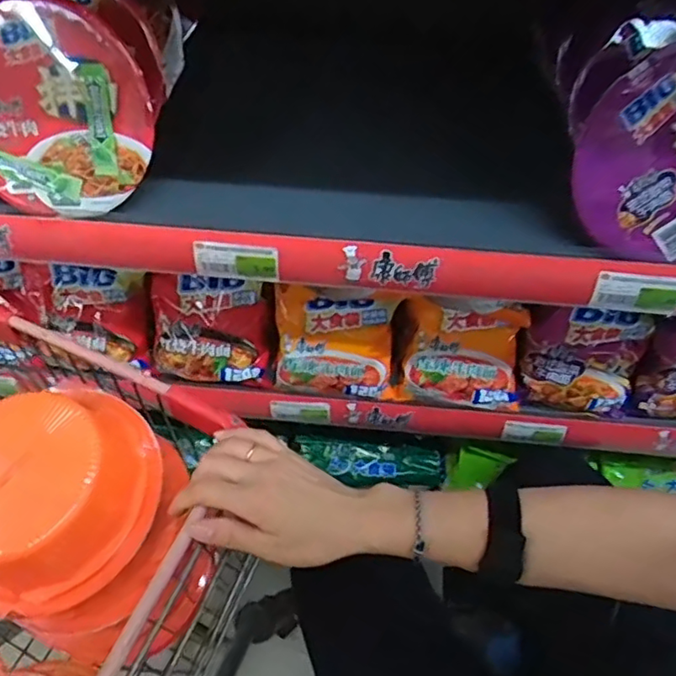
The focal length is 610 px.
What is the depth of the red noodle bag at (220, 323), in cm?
77.1
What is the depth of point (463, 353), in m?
0.736
